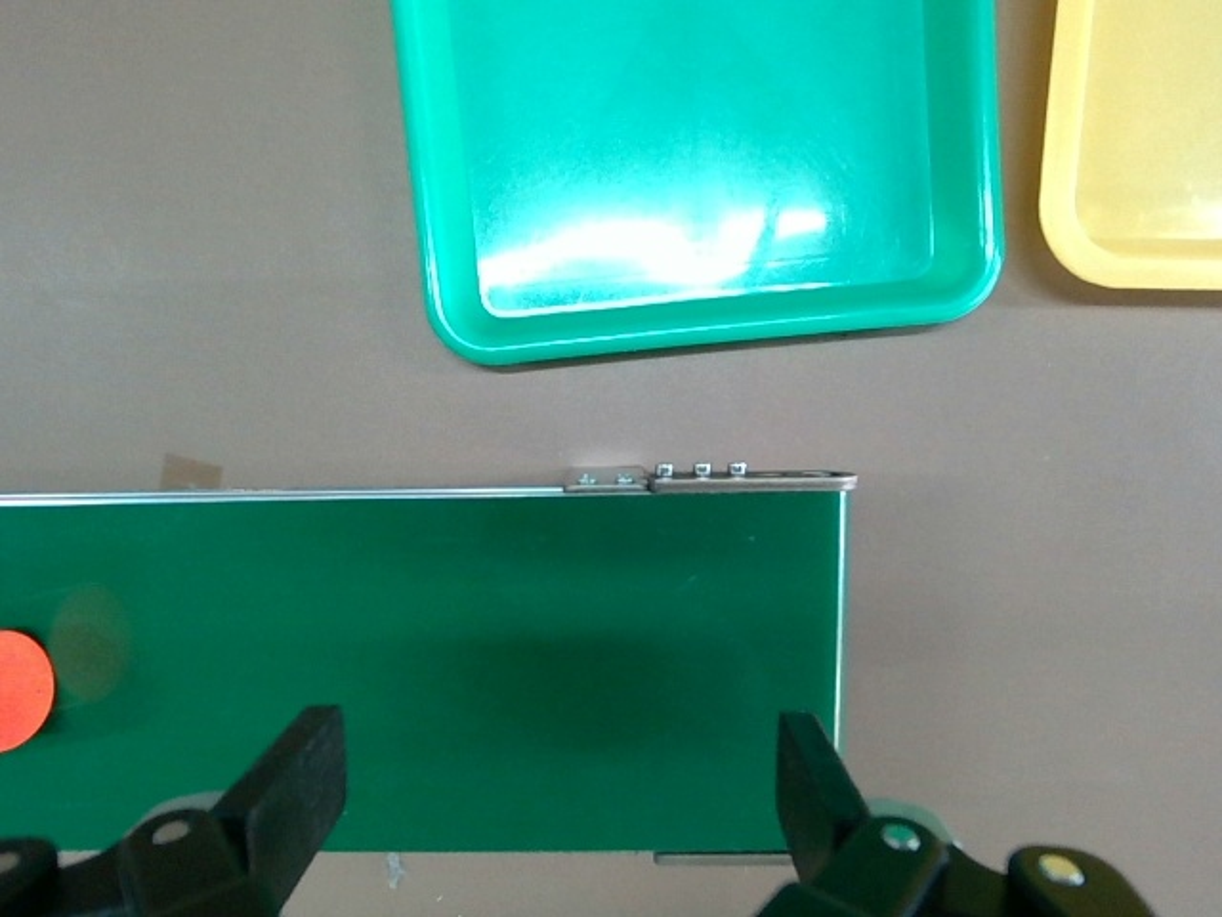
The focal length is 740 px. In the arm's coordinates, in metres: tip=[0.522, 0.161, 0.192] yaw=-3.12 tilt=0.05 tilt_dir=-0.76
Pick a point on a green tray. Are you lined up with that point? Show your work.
Green tray: at (707, 172)
Where the gripper would land: (597, 587)
Offset right in the picture ≈ 0.050 m
Offset up in the picture ≈ 0.177 m
Picture right, in the arm's axes = (cos(yaw), sin(yaw)) = (cos(-3.12), sin(-3.12)) = (-1.000, -0.022)
Picture up, in the arm's axes = (-sin(yaw), cos(yaw)) = (0.022, -1.000)
Move = offset right * picture right + offset up * picture up = 0.050 * (-1.000, -0.022) + 0.177 * (0.022, -1.000) = (-0.046, -0.178) m
Goal = tip + move = (0.522, 0.161) + (-0.046, -0.178) = (0.476, -0.017) m
Length of the move = sqrt((-0.046)^2 + (-0.178)^2) = 0.184 m
Lined up (within 0.02 m)? 0.184 >= 0.02, so no
